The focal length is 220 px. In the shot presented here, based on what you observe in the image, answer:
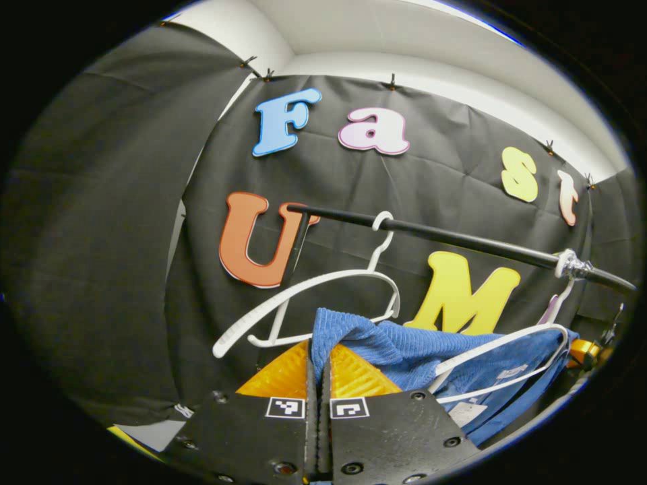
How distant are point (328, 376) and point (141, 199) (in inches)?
27.40

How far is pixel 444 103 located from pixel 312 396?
0.944 meters

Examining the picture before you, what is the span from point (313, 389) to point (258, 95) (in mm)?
967

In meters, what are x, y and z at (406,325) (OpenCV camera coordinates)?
(0.228, 0.258, 0.521)

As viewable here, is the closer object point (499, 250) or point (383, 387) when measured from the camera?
point (383, 387)

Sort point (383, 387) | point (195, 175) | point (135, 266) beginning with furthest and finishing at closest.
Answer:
point (195, 175) → point (135, 266) → point (383, 387)

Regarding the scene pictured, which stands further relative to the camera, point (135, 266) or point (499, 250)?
point (135, 266)

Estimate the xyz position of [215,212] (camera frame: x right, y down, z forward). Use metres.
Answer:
(-0.344, -0.111, 0.621)

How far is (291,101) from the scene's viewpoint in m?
0.616

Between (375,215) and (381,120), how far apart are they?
0.366 m

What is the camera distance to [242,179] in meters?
0.634

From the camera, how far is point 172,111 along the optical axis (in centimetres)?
43.5

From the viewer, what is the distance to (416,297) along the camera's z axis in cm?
52.7

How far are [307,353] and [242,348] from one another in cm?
62.0

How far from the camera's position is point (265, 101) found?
64.2 centimetres

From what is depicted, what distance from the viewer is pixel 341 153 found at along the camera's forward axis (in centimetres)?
59.4

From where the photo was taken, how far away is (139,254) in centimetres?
48.6

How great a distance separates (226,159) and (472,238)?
2.361 feet

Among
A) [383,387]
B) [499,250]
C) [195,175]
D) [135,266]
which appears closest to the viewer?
[383,387]

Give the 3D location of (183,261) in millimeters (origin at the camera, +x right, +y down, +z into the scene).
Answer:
(-486, 72, 634)

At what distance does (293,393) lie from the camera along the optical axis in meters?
0.073

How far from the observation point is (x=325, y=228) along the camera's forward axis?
22.85 inches

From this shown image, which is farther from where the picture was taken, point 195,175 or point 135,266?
point 195,175
